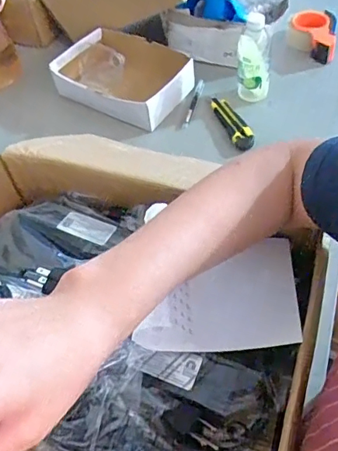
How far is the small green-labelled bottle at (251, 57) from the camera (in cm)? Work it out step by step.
Opposite edges: (253, 12), (253, 102)
Physical size ≈ 16.8 cm
Apparent size = 102 - 12 = 90 px
Focal length ≈ 470 px
Depth = focal length × physical size / apparent size = 470 × 16.8 / 90 = 87.7 cm
